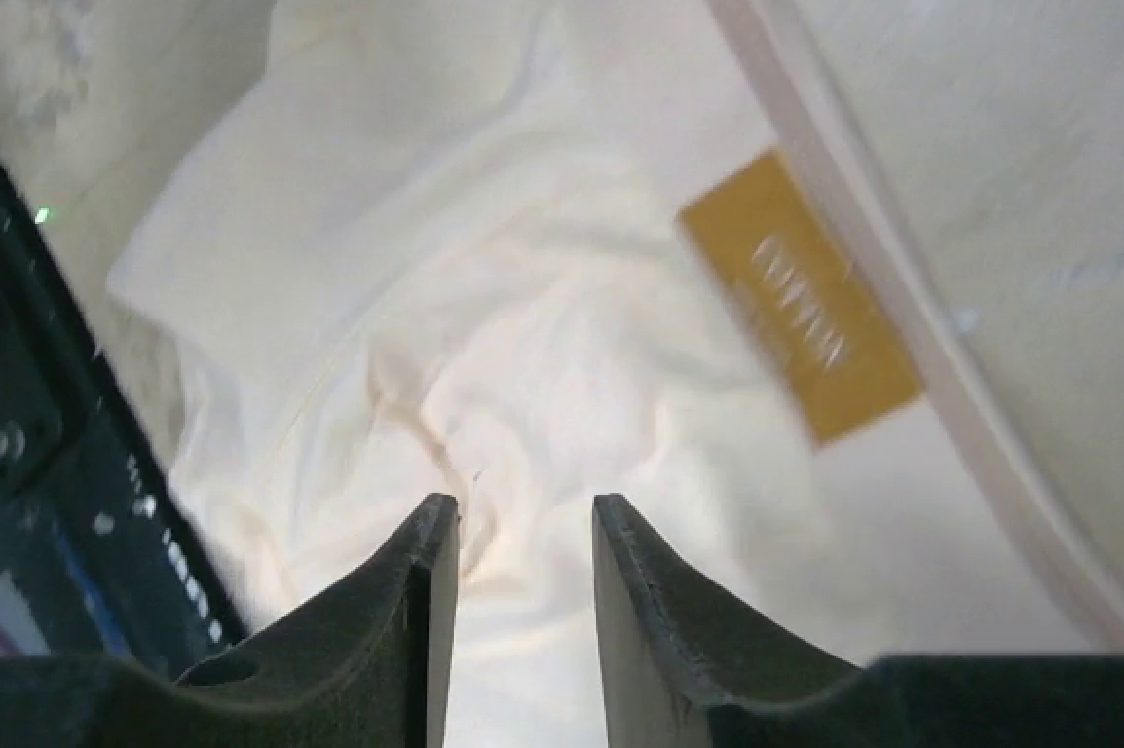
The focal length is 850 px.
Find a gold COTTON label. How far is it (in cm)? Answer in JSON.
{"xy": [784, 271], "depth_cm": 17.4}
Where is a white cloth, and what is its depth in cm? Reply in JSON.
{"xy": [417, 273], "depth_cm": 22.5}
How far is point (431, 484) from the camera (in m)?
0.233
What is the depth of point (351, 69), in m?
0.222
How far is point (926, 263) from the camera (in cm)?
16.0
